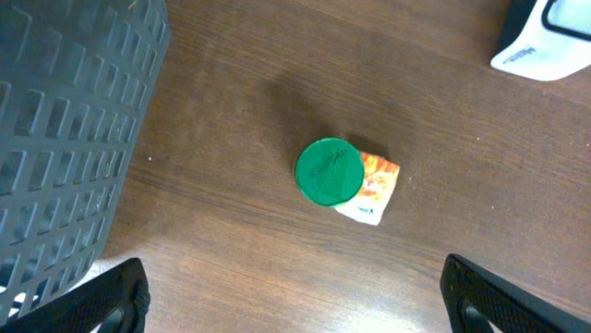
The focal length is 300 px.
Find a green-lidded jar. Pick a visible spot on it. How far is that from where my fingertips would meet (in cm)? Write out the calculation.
Where the fingertips would meet: pixel (293, 273), depth ≈ 9.5 cm
Green-lidded jar: pixel (329, 166), depth ≈ 28.6 cm
Forward = object depth - fingertip depth = 28.6 - 9.5 = 19.1 cm
Right of the fingertips ≈ 3.2 cm
Down from the fingertips ≈ -3.5 cm
Straight-line distance = √(forward² + right² + down²) = √(19.1² + 3.2² + (-3.5)²) = 19.7 cm
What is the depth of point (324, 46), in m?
0.366
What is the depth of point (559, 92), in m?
0.378
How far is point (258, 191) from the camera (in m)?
0.365
